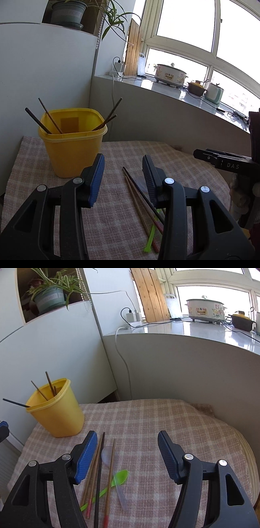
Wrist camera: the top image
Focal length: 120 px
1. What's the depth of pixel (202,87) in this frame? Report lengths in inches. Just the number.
34.0
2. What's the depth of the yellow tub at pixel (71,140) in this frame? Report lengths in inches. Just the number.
7.8
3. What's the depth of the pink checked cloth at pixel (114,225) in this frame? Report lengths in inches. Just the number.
7.7
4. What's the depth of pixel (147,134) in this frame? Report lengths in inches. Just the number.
22.4
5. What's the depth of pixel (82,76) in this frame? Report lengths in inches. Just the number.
18.8
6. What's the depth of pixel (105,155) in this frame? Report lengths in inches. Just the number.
14.7
